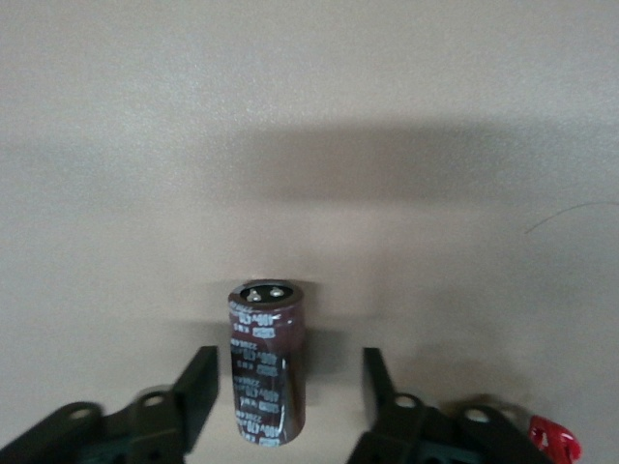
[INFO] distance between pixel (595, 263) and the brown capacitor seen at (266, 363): 14.1cm
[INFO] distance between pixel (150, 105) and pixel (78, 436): 11.7cm
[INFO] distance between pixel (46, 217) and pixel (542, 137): 20.9cm
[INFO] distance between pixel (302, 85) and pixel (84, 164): 9.7cm
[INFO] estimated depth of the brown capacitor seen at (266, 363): 14.2cm
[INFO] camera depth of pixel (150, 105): 15.0cm
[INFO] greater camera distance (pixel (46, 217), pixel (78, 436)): pixel (46, 217)
